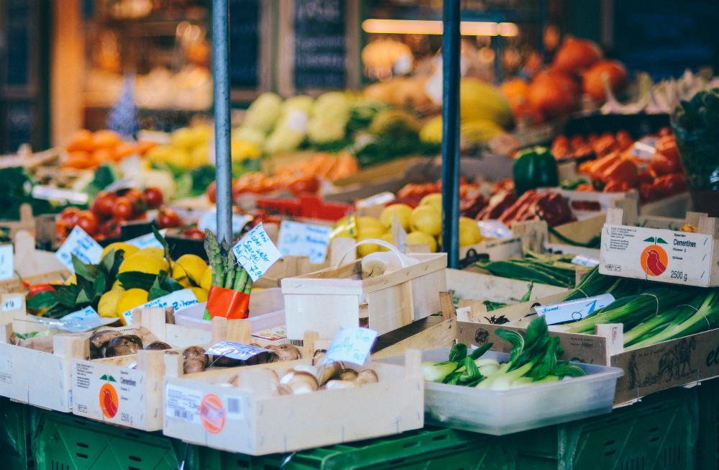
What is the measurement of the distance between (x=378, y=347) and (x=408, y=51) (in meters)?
7.49

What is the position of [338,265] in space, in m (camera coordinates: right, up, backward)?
(-0.07, -0.10, -2.55)

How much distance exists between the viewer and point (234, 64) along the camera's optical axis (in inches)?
340

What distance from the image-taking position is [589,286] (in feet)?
9.01

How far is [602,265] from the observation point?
8.60 ft

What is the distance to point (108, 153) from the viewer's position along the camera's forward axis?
7.05m

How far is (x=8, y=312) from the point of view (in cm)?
282

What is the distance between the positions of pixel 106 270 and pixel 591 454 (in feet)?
6.66

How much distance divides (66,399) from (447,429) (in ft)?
3.66

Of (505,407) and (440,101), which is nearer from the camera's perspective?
(505,407)

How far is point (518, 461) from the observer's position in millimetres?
2236

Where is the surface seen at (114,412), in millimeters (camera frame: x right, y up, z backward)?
(-680, -492, -2066)

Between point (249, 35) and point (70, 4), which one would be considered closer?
point (249, 35)

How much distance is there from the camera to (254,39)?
8453 mm

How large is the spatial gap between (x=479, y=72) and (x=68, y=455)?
5.87 meters

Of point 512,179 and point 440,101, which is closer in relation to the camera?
point 512,179

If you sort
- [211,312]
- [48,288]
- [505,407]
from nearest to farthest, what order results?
[505,407] < [211,312] < [48,288]

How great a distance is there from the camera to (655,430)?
2514 mm

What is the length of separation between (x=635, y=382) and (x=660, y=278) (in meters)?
0.41

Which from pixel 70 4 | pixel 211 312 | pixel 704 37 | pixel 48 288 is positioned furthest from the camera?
pixel 70 4

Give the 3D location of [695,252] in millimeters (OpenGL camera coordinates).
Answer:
(1097, -56, -2426)

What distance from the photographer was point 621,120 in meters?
5.59

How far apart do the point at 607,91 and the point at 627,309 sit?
3769 millimetres
